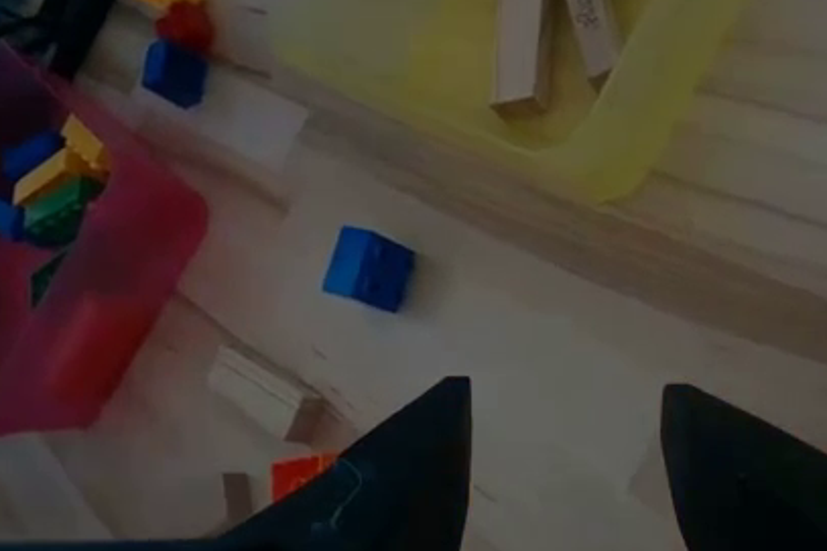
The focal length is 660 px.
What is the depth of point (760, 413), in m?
0.23
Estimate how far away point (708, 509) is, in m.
0.09
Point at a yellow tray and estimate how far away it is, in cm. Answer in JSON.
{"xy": [387, 15], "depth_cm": 34.9}
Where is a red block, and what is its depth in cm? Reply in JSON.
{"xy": [183, 25], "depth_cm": 45.0}
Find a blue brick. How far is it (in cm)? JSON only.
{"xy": [372, 263], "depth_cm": 29.6}
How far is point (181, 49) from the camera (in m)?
0.44
